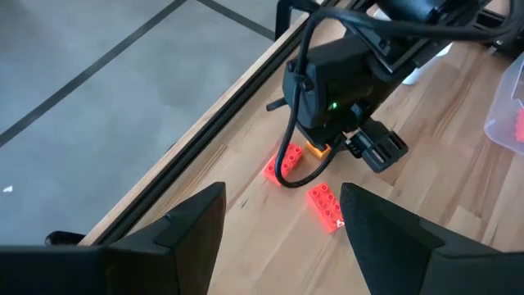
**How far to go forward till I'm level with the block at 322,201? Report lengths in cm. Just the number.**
22.9

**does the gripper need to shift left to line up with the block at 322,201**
nope

